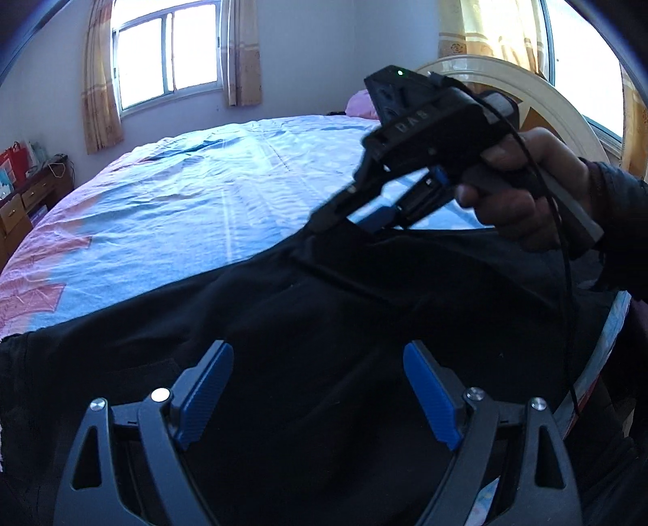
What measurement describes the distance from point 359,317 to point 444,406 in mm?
83

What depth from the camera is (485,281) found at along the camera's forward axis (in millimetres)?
166

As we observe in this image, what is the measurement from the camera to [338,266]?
0.556 ft

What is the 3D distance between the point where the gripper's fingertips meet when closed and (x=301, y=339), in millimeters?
9

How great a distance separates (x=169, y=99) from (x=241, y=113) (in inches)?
26.76

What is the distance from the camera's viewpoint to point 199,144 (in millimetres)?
637

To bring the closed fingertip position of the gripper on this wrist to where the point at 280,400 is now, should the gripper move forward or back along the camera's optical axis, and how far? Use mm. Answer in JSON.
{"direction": "back", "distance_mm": 22}

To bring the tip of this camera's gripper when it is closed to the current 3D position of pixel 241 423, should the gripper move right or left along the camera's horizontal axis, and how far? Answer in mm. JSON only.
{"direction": "left", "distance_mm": 35}

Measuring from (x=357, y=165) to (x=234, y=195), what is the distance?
22.3cm

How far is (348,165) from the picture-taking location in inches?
15.81

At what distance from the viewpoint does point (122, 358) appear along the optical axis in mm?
112

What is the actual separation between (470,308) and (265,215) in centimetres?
21.4

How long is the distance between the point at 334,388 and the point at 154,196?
396mm

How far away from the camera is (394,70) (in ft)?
0.419

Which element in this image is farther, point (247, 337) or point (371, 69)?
point (371, 69)

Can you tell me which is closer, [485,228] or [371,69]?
[485,228]

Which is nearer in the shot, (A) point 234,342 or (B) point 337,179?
(A) point 234,342

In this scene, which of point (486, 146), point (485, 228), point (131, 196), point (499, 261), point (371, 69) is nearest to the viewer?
point (486, 146)

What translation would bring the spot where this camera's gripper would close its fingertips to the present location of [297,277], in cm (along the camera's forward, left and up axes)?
(3.6, 1.3, 3.4)

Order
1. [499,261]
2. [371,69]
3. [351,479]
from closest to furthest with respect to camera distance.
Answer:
[351,479] → [499,261] → [371,69]

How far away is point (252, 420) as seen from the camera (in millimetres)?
100

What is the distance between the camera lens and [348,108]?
3.981ft

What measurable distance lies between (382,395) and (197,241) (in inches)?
8.32

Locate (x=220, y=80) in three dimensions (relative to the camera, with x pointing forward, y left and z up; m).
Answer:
(1.486, 0.815, 1.666)

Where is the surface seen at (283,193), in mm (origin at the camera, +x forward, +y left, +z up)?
(307, 43, 109)

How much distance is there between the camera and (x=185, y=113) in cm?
154.8

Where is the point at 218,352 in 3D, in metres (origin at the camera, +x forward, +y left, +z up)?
(0.096, 0.042, -0.032)
